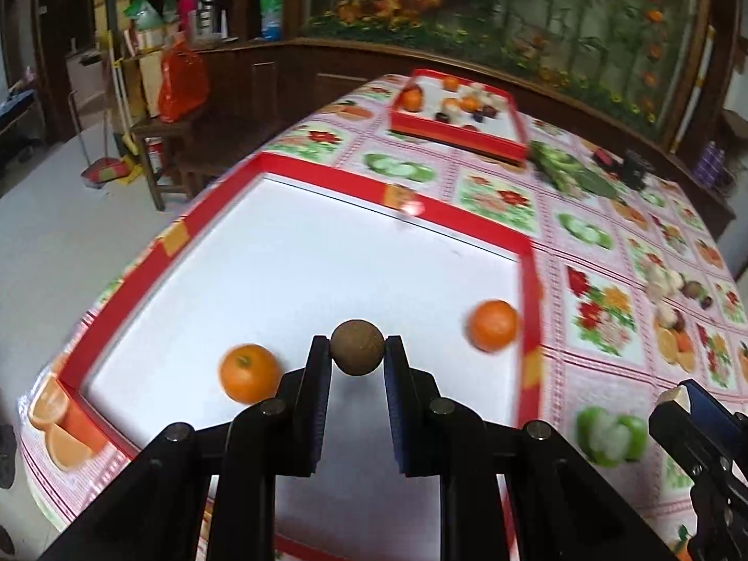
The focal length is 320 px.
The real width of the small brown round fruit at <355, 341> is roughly 1.9 cm.
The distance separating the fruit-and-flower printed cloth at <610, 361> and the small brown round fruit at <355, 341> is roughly 23.4 cm.
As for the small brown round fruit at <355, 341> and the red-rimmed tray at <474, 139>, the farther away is the red-rimmed tray.
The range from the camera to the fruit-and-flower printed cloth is 19.6 cm.
